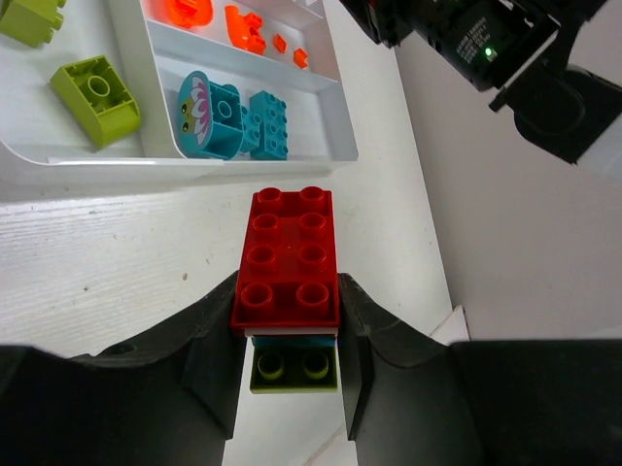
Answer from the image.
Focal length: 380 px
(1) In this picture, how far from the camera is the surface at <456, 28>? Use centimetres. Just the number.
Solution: 30.4
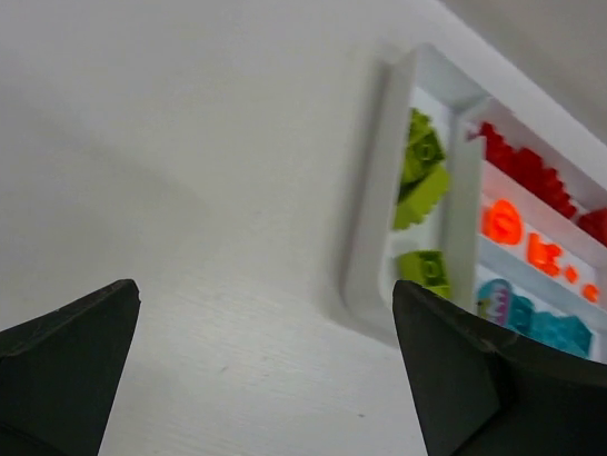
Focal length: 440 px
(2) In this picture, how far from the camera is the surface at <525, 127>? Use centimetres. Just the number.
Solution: 47.0
